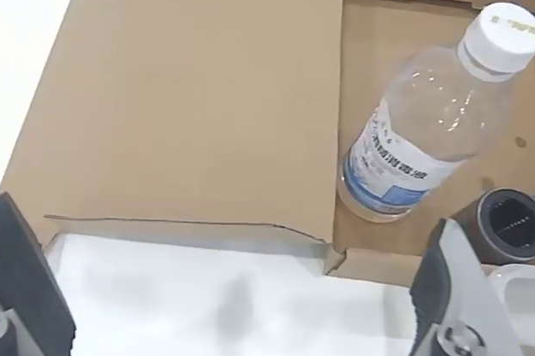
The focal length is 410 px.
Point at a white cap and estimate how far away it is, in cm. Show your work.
Position in the image: (502, 38)
Endpoints: (476, 73), (526, 9)
Size in pixels = sqrt((526 - 476)**2 + (73 - 9)**2) = 81 px
Real size ~ 3.4 cm
Depth = focal length * real size / size in pixels = 410 * 3.4 / 81 = 17.2 cm
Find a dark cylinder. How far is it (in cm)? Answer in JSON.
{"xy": [506, 226], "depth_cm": 27.6}
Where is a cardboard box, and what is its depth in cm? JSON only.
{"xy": [213, 72], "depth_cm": 34.0}
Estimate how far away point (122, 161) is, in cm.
32.8
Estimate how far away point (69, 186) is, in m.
0.330
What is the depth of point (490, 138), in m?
0.213
